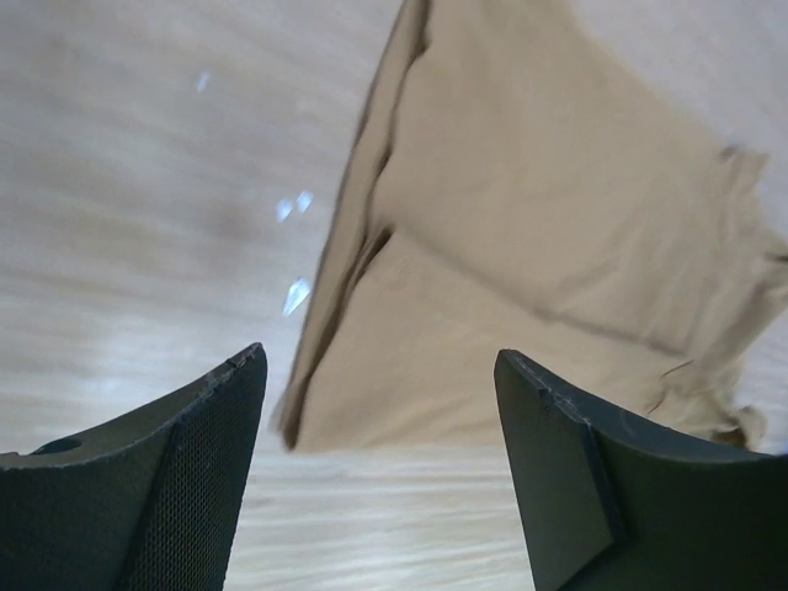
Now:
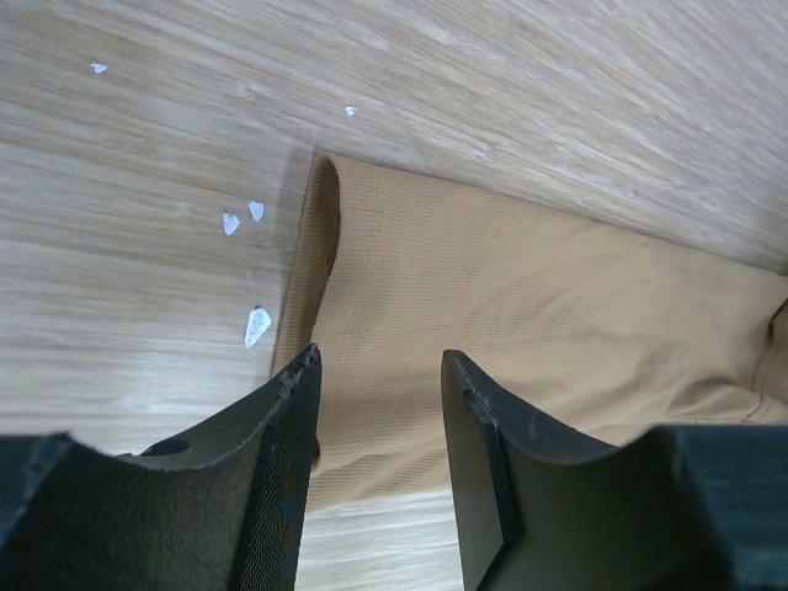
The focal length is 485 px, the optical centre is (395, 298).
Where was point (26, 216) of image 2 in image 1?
[133, 190]
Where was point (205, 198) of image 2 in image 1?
[266, 188]
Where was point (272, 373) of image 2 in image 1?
[303, 339]
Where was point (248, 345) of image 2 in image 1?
[285, 314]
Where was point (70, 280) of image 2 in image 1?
[158, 244]
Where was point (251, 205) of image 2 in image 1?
[300, 197]
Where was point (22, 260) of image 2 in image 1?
[125, 225]
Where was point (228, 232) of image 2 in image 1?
[281, 217]
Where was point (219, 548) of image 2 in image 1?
on the gripper
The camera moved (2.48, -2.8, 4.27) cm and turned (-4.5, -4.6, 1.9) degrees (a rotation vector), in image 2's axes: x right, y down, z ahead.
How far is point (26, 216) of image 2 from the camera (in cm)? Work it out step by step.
Match in image 1: (133, 190)
Lens distortion: small
With the camera's turn undone = (133, 190) rotated by (4.5, 4.6, -1.9) degrees = (173, 162)
Shift in x = 173 − 26 = 147 px
Pixels from centre = 173 − 395 = -222 px
Depth = (focal length × move right − pixels from centre × move ahead) / shift = (485 × 2.48 − (-222) × 4.27) / 147 = (1202.8 − (-947.94)) / 147 = 2150.74 / 147 = 14.6 cm
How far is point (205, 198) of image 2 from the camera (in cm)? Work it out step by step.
Match in image 1: (266, 188)
Lens distortion: small
With the camera's turn undone = (266, 188) rotated by (4.5, 4.6, -1.9) degrees = (301, 153)
Shift in x = 301 − 205 = 96 px
Pixels from centre = 301 − 395 = -94 px
Depth = (focal length × move right − pixels from centre × move ahead) / shift = (485 × 2.48 − (-94) × 4.27) / 96 = (1202.8 − (-401.38)) / 96 = 1604.18 / 96 = 16.7 cm
